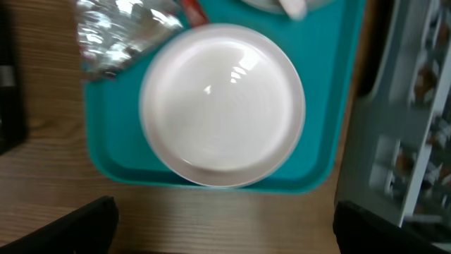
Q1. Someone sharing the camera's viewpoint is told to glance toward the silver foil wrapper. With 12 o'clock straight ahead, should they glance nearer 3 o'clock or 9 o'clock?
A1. 9 o'clock.

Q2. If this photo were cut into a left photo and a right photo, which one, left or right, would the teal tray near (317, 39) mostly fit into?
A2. Right.

